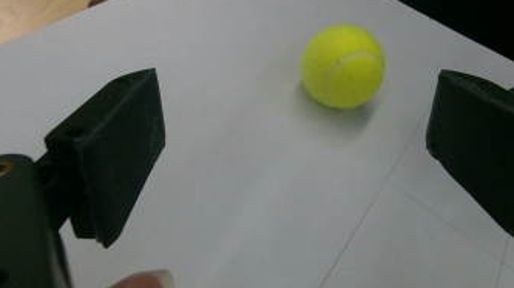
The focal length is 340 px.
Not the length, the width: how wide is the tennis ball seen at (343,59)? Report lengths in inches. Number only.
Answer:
2.5
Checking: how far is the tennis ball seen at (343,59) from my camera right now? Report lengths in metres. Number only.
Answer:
0.241
